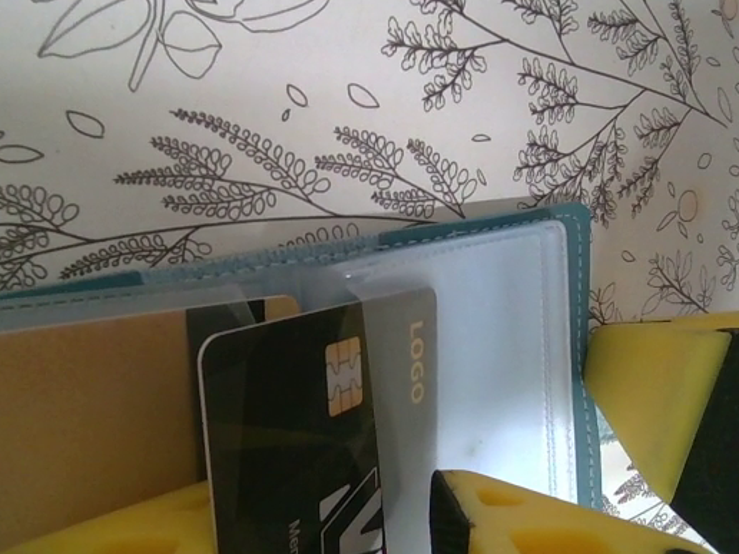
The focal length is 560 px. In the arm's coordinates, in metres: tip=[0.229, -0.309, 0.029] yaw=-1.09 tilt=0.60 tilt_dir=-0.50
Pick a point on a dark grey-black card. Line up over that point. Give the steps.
Dark grey-black card: pixel (288, 434)
Going straight down, the gripper lands at: (346, 495)
Offset right in the picture ≈ -0.016 m
Offset up in the picture ≈ 0.019 m
Picture right, in the arm's axes = (cos(yaw), sin(yaw)) = (cos(-1.09), sin(-1.09)) = (0.462, -0.887)
Picture up, in the arm's axes = (-sin(yaw), cos(yaw)) = (0.887, 0.462)
Move = offset right × picture right + offset up × picture up = -0.016 × (0.462, -0.887) + 0.019 × (0.887, 0.462) = (0.009, 0.023) m
Goal = tip + move = (0.229, -0.309) + (0.009, 0.023) = (0.238, -0.286) m
Distance to move = √(0.009² + 0.023²) = 0.025 m
Lined up before moving (within 0.02 m)? 0.025 ≥ 0.02, so no
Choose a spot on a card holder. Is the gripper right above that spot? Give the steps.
Card holder: pixel (503, 319)
Going straight down, the gripper lands at: (346, 495)
Offset right in the picture ≈ 0.044 m
Offset up in the picture ≈ 0.024 m
Picture right, in the arm's axes = (cos(yaw), sin(yaw)) = (cos(-1.09), sin(-1.09)) = (0.462, -0.887)
Picture up, in the arm's axes = (-sin(yaw), cos(yaw)) = (0.887, 0.462)
Move = offset right × picture right + offset up × picture up = 0.044 × (0.462, -0.887) + 0.024 × (0.887, 0.462) = (0.042, -0.028) m
Goal = tip + move = (0.229, -0.309) + (0.042, -0.028) = (0.271, -0.337) m
Distance to move = √(0.042² + (-0.028)²) = 0.050 m
Lined up (within 0.02 m)? 0.050 ≥ 0.02, so no
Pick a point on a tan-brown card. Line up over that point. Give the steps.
Tan-brown card: pixel (45, 420)
Going straight down, the gripper lands at: (346, 495)
Offset right in the picture ≈ -0.043 m
Offset up in the picture ≈ 0.021 m
Picture right, in the arm's axes = (cos(yaw), sin(yaw)) = (cos(-1.09), sin(-1.09)) = (0.462, -0.887)
Picture up, in the arm's axes = (-sin(yaw), cos(yaw)) = (0.887, 0.462)
Move = offset right × picture right + offset up × picture up = -0.043 × (0.462, -0.887) + 0.021 × (0.887, 0.462) = (-0.001, 0.048) m
Goal = tip + move = (0.229, -0.309) + (-0.001, 0.048) = (0.228, -0.261) m
Distance to move = √((-0.001)² + 0.048²) = 0.048 m
Lined up before moving (within 0.02 m)? 0.048 ≥ 0.02, so no
